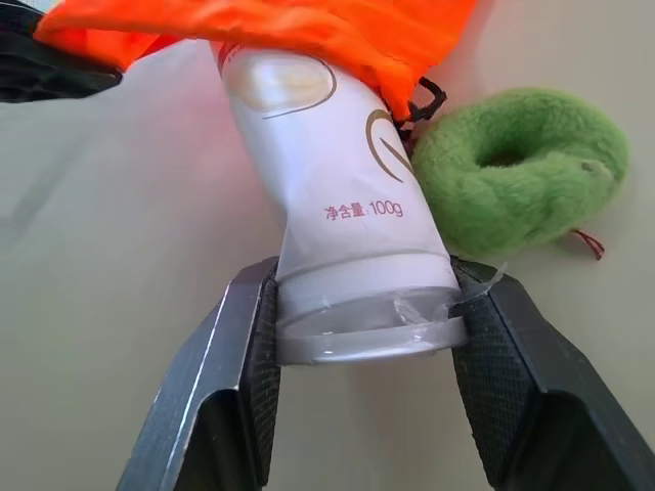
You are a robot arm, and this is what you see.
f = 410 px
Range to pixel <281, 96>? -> 9.4 cm
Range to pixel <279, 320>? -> 7.8 cm
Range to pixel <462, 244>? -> 11.4 cm
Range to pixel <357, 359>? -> 6.8 cm
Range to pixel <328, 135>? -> 8.8 cm
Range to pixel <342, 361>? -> 6.8 cm
